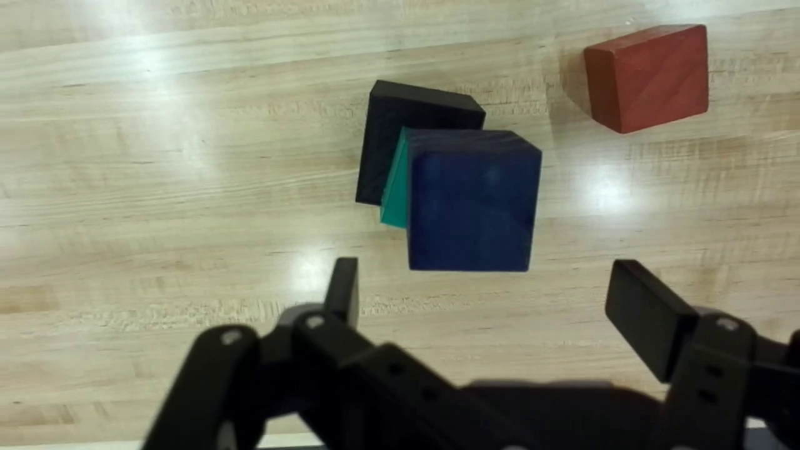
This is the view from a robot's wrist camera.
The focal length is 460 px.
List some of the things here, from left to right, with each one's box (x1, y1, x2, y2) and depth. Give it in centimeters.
- black block: [356, 80, 486, 206]; 25.7 cm
- teal block: [381, 128, 408, 229]; 23.0 cm
- dark blue cube: [407, 129, 542, 271]; 17.8 cm
- red wooden block: [584, 25, 709, 133]; 26.0 cm

